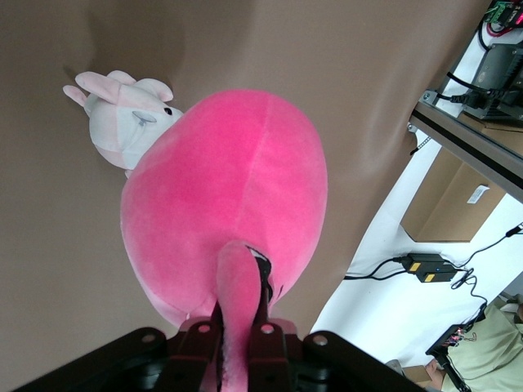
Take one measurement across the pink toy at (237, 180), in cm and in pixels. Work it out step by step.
Actual size ≈ 13.9 cm
Edge pixels: (170, 319), (278, 98)
Size in the image = √((278 − 170)² + (319 − 98)²) = 246 px
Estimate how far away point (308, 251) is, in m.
0.174
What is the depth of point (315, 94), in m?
0.540
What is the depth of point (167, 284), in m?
0.154
